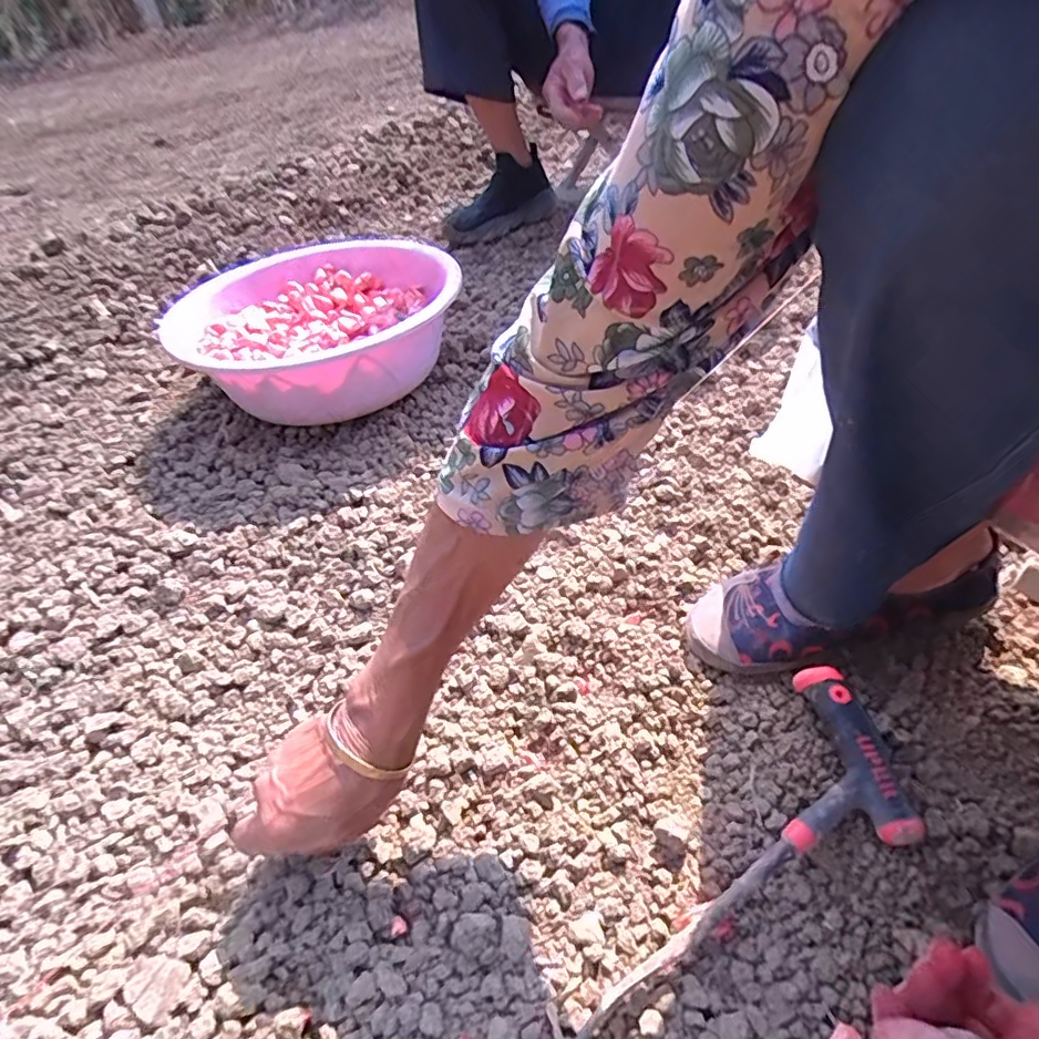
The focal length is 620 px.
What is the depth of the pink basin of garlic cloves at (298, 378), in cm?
84.1
